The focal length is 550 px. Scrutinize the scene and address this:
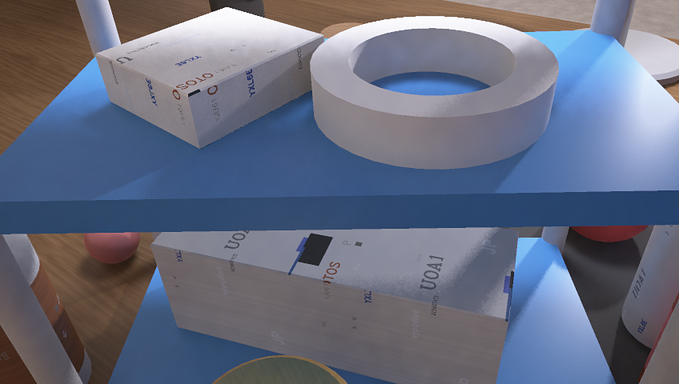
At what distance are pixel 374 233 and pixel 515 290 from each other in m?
0.13

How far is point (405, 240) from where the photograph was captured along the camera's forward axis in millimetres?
325

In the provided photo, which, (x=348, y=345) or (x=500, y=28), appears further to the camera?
(x=348, y=345)

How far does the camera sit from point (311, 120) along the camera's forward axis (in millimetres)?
261

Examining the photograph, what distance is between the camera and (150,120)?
263mm

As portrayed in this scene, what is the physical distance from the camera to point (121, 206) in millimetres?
219

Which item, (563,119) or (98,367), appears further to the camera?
(98,367)

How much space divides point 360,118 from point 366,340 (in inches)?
5.98

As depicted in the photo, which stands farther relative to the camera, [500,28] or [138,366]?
[138,366]

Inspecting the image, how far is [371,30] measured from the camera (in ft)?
0.93

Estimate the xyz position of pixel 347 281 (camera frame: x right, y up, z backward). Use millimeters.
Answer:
(5, -49, -301)

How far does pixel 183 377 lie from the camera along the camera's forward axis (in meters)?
0.35

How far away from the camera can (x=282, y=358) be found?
24.3cm

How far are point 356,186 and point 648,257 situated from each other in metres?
0.23

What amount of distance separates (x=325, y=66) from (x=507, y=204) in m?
0.10

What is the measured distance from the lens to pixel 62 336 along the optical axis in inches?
13.32

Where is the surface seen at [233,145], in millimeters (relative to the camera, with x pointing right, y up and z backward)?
(-47, 21, -246)

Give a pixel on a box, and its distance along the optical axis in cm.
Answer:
[210,73], 24.4 cm
